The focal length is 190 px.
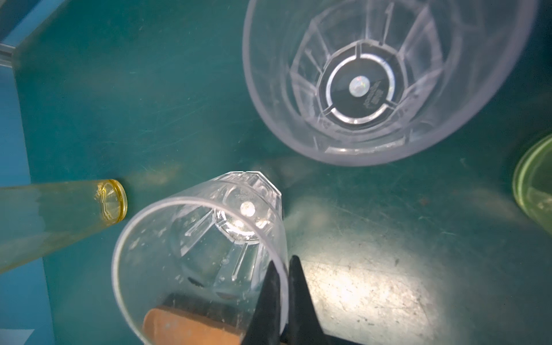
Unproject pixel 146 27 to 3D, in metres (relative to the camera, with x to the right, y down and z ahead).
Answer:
(-0.157, -0.146, 0.231)

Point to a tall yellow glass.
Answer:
(59, 215)

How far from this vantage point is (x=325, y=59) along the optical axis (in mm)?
151

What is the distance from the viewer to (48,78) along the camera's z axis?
34.5cm

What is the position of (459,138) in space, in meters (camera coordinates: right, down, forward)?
(0.114, -0.011, 0.122)

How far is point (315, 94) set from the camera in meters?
0.155

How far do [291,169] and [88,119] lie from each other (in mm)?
335

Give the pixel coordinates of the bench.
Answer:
(119,89)

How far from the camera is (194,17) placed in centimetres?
20.1

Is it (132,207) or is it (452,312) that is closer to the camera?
(452,312)

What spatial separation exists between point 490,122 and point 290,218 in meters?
0.146

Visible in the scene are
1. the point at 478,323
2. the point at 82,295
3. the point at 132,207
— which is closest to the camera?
the point at 478,323

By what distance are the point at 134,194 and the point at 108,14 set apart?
22.8 centimetres

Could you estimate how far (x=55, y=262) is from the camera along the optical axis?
391mm

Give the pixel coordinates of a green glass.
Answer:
[535, 185]

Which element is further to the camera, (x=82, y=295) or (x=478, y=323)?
(x=82, y=295)

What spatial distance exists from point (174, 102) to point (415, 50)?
0.745 feet

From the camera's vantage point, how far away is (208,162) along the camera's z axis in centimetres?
20.7

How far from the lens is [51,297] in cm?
41.6

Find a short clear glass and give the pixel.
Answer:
(197, 254)

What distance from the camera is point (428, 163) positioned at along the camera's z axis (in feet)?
0.424
